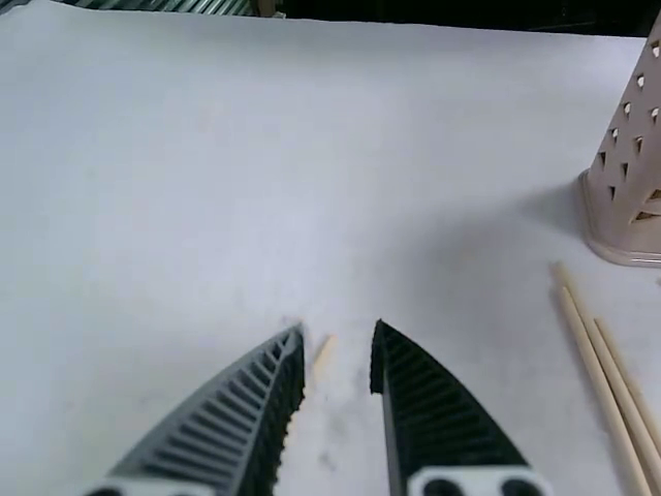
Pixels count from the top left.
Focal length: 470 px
> What's the distance to the basket at pixel (x=630, y=176) from the camera position in cm?
20.0 cm
> Say how far pixel (x=440, y=89) is from the basket at pixel (x=630, y=176). [cm]
13.4 cm
> So how far away from us is pixel (x=228, y=146) in this picture in cm?
28.4 cm
> Estimate depth: pixel (x=159, y=389). [cm]
20.4 cm
> How far away does pixel (x=439, y=399) sit from the point where this was shot in cm?
10.2 cm
